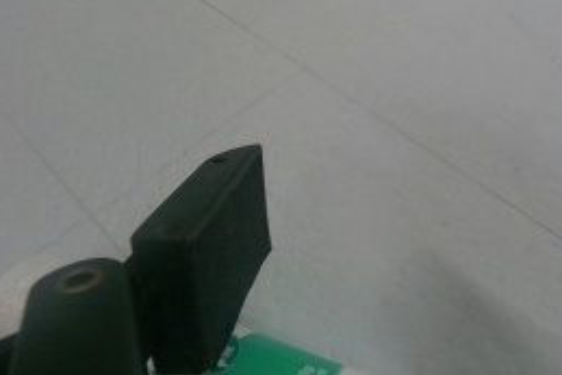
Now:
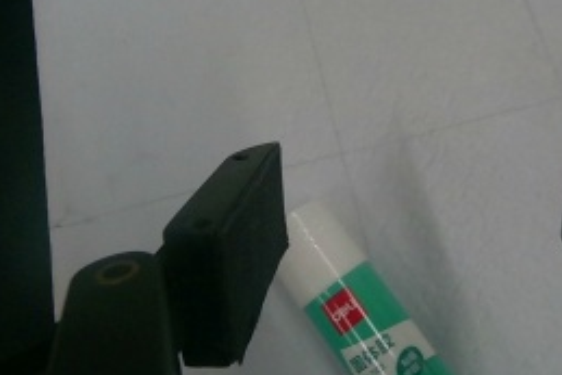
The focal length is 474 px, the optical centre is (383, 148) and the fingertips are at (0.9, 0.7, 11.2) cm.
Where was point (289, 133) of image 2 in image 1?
[19, 225]
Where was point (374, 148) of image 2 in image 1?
[127, 195]
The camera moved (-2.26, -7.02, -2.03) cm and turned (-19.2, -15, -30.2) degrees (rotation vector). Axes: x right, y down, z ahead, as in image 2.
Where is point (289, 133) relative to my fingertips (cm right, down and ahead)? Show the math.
Same point in image 1: (19, 225)
Lens distortion: small
Without the rotation = (19, 225) rotated by (19.2, 15, 30.2) degrees = (216, -77)
Shift in y = -77 - 133 = -210 px
Pixels from centre = -77 - 148 = -225 px
Depth = (focal length * move down - pixels from centre * move ahead) / shift = (474 * (-7.02) - (-225) * (-2.03)) / (-210) = (-3327.48 - 456.75) / (-210) = -3784.23 / (-210) = 18.0 cm
Right of the camera = (x - centre x) * depth / focal length = (289 - 383) * 18.0 / 474 = -3.6 cm
Down from the camera = (y - centre y) * depth / focal length = (133 - 148) * 18.0 / 474 = -0.6 cm
From the fingertips = (right, down, depth) - fingertips = (-3.6, -0.6, 18.0) - (0.9, 0.7, 11.2) = (-4.5, -1.3, 6.8) cm
Would the fingertips close on that exact spot? no
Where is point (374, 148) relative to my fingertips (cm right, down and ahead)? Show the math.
Same point in image 1: (127, 195)
Lens distortion: small
Without the rotation = (127, 195) rotated by (19.2, 15, 30.2) degrees = (307, -58)
Shift in y = -58 - 148 = -206 px
Pixels from centre = -58 - 148 = -206 px
Depth = (focal length * move down - pixels from centre * move ahead) / shift = (474 * (-7.02) - (-206) * (-2.03)) / (-206) = (-3327.48 - 418.18) / (-206) = -3745.66 / (-206) = 18.2 cm
Right of the camera = (x - centre x) * depth / focal length = (374 - 383) * 18.2 / 474 = -0.3 cm
Down from the camera = (y - centre y) * depth / focal length = (148 - 148) * 18.2 / 474 = 0.0 cm
From the fingertips = (right, down, depth) - fingertips = (-0.3, 0.0, 18.2) - (0.9, 0.7, 11.2) = (-1.2, -0.7, 7.0) cm
Would the fingertips close on that exact spot? no
